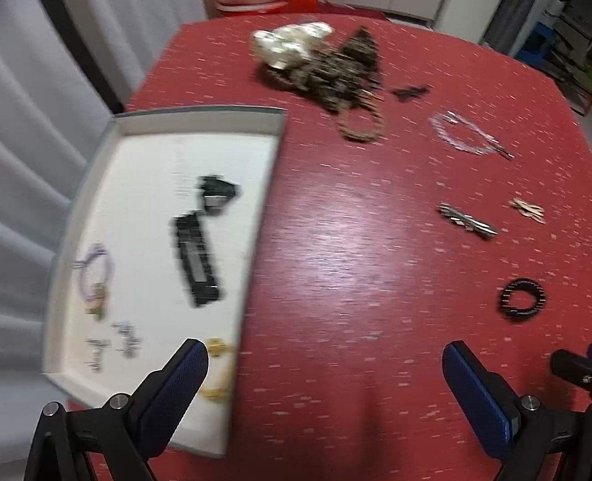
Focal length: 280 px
Measure the straight-line distance from point (328, 223) to the tray near (238, 240). Answer: 7.7 centimetres
Measure the straight-line distance from point (404, 278) to the black clip near (196, 263). Answer: 17.1 centimetres
Measure the straight-line distance from point (265, 300) to point (117, 441). Answer: 17.1 centimetres
